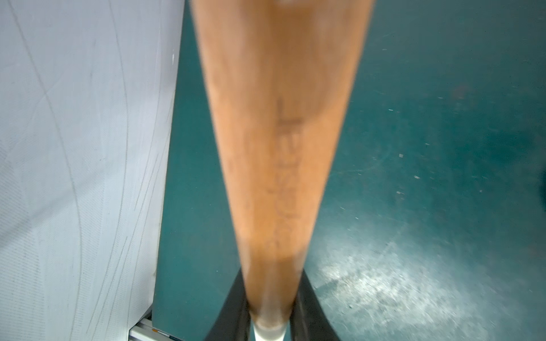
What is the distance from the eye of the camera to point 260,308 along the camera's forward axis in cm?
7.0

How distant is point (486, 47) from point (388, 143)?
0.146 meters

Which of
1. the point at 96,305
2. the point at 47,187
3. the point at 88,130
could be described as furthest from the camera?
the point at 96,305

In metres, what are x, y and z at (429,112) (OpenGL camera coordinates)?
(0.199, 0.060, -0.238)

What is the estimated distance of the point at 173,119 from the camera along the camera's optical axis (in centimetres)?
33.1

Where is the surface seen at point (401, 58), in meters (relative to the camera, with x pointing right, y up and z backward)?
(0.169, 0.128, -0.246)

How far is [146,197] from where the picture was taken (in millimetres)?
341

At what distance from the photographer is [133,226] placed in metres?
0.322

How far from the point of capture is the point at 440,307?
0.769ft

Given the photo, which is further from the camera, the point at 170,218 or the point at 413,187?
the point at 170,218

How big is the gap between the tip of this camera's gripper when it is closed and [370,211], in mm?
208

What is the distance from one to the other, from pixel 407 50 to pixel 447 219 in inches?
8.01

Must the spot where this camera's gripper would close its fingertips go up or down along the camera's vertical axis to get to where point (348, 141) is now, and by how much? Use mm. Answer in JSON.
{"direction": "up", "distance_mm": 80}

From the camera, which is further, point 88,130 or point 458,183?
point 88,130

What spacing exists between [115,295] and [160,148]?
0.230m

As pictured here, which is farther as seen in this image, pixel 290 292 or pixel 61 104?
pixel 61 104

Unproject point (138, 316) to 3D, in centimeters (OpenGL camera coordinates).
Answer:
(-23.5, -25.7, -34.3)

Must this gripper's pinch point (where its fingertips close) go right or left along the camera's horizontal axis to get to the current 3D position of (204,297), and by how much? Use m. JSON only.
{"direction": "left", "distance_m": 0.107}

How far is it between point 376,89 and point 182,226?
35.5 centimetres

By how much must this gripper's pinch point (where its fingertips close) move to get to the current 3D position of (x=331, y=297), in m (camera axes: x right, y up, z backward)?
(0.086, -0.123, -0.171)

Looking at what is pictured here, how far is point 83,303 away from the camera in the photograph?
0.260 metres

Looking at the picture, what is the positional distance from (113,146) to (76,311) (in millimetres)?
211

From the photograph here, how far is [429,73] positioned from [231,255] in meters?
0.362

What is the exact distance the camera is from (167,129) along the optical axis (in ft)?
1.100

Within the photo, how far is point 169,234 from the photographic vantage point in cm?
33.2

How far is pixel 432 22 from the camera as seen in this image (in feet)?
0.777

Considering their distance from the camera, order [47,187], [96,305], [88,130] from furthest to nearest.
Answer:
[96,305]
[88,130]
[47,187]
